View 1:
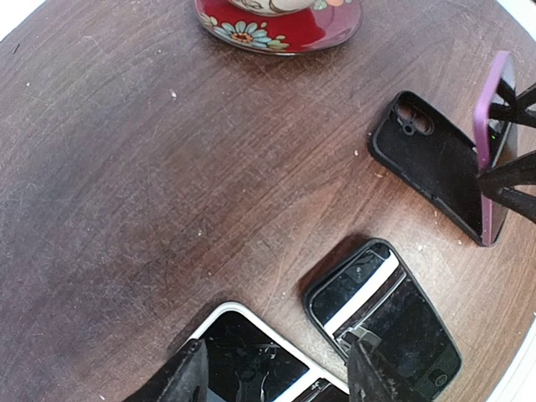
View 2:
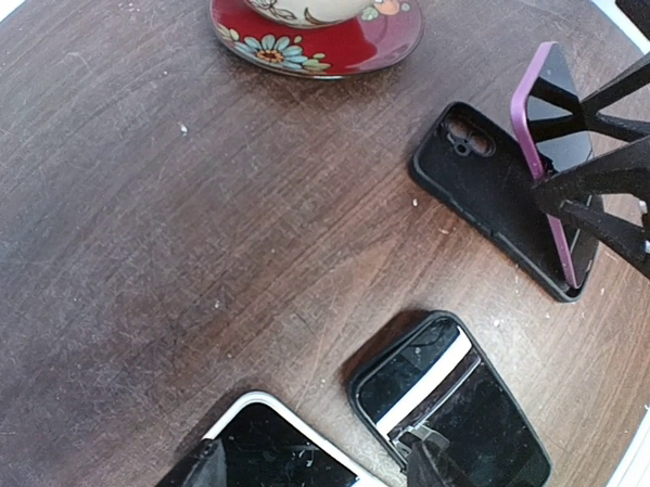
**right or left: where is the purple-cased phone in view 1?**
Right

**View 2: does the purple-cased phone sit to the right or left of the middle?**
Right

